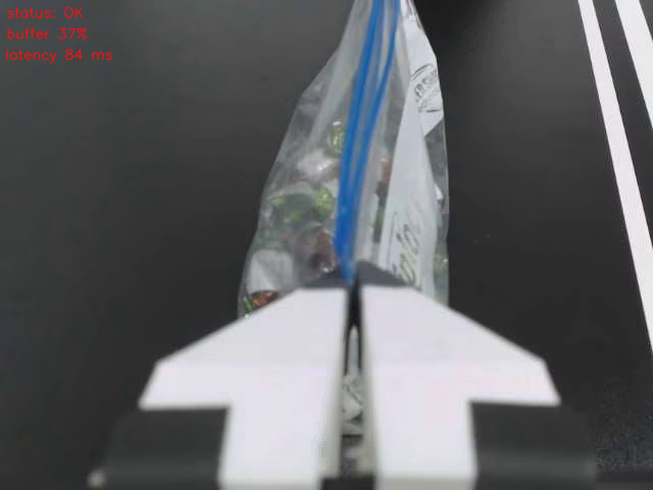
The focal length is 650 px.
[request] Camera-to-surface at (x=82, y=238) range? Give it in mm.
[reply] 295 mm
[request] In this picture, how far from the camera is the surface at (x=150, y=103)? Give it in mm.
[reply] 352 mm
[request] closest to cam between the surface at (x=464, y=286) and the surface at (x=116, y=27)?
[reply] the surface at (x=464, y=286)
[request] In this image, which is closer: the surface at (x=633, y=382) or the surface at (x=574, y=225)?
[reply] the surface at (x=633, y=382)
